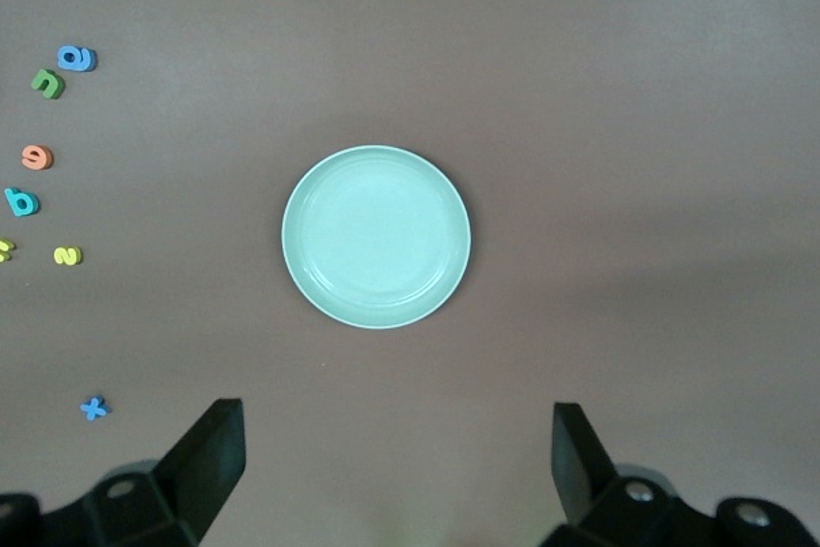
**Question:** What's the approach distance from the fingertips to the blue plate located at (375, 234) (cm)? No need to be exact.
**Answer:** 41 cm

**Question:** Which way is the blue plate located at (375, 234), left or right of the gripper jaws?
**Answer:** Left

